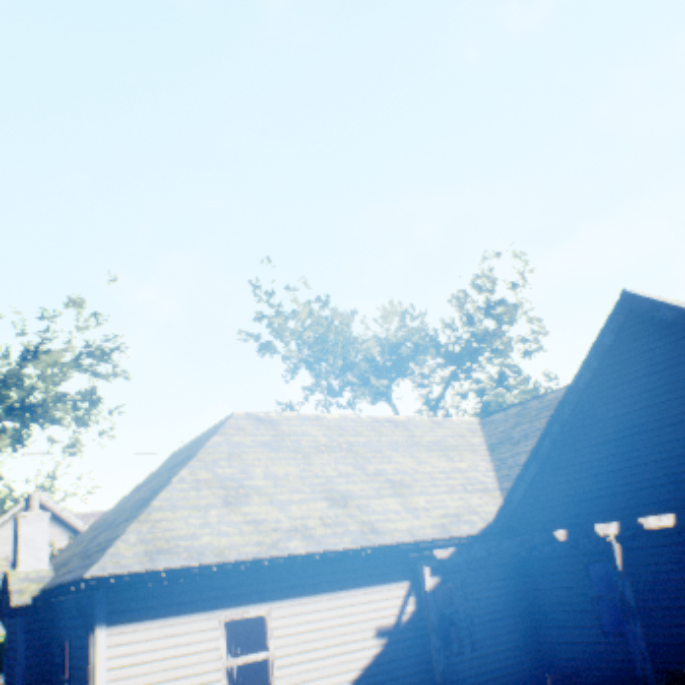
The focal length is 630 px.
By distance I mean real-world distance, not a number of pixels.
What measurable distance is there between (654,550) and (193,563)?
9.15 m

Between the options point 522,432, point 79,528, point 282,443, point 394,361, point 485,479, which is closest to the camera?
point 282,443

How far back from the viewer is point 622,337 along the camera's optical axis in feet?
45.3

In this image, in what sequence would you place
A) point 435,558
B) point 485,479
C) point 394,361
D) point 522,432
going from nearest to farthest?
point 435,558 < point 485,479 < point 522,432 < point 394,361

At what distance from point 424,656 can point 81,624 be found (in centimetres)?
690

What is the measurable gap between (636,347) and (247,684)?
10.3m

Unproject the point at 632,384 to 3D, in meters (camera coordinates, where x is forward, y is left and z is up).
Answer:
(13.52, -6.23, -0.97)

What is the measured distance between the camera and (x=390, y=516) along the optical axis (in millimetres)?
14631

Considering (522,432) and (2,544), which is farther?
(2,544)

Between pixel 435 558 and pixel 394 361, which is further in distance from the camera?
pixel 394 361

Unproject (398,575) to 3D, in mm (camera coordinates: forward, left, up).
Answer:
(13591, -1223, -5121)

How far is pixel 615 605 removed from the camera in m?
18.6

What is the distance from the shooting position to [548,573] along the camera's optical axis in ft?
48.7

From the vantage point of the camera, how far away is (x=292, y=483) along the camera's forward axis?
15043mm

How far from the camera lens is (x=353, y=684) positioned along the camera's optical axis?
478 inches

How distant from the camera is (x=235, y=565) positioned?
443 inches

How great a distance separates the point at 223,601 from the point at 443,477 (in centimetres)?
813

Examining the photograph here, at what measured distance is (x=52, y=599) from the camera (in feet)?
39.4

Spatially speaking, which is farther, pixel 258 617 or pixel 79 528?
pixel 79 528

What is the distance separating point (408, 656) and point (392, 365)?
1172 inches

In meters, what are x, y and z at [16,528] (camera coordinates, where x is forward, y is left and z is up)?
(14.51, 7.55, -4.37)

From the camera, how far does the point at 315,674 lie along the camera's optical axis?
38.7 feet

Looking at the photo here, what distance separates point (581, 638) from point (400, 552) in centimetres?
465
